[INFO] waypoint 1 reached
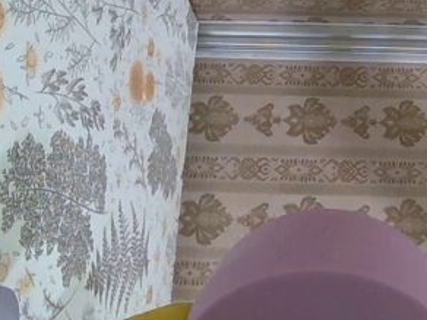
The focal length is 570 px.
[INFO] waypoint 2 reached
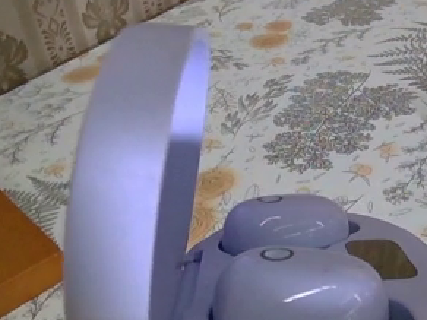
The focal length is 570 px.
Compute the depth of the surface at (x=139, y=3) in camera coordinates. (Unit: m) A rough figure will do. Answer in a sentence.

Its depth is about 0.68 metres.

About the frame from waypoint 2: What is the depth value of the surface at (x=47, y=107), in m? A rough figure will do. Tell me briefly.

0.52 metres or so.

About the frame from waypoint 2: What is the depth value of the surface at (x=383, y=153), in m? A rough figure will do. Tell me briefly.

0.38 metres.

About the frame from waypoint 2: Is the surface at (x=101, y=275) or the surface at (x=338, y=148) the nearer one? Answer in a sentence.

That's the surface at (x=101, y=275).

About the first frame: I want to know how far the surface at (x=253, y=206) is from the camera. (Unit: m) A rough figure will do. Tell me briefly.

Depth: 0.77 metres.

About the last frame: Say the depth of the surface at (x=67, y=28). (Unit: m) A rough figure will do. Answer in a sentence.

I'd estimate 0.62 metres.

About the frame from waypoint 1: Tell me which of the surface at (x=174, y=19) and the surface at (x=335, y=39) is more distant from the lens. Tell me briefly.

Farther: the surface at (x=335, y=39)

